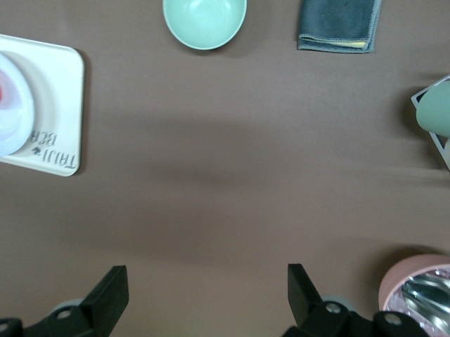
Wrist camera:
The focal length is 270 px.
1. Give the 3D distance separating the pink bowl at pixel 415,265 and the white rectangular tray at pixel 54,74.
around 76.4 cm
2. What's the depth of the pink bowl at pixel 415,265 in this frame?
around 45.9 cm
